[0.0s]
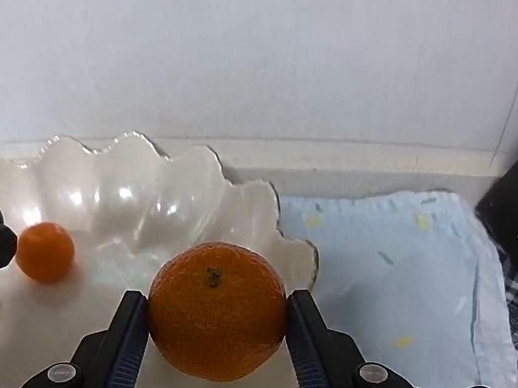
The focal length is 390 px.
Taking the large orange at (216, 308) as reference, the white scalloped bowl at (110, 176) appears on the left side in the photo.
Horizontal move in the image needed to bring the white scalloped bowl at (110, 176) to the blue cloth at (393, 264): right.
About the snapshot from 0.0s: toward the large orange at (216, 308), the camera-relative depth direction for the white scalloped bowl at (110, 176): closer
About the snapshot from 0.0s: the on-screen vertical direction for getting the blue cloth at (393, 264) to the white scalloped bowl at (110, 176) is up
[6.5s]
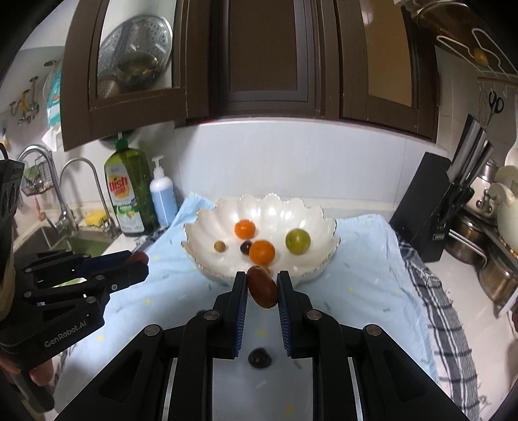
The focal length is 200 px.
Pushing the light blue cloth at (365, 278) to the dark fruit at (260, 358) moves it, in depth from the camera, closer
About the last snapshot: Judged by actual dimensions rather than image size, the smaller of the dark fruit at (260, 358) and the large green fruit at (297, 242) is the dark fruit.
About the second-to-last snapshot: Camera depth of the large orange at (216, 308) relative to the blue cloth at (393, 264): closer.
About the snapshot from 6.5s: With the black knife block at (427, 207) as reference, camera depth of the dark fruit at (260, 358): closer.
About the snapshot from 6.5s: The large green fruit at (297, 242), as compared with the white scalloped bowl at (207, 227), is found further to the right in the image.
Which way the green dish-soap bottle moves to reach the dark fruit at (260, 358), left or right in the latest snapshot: right.
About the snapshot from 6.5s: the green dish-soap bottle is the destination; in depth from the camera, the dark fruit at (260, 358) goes farther
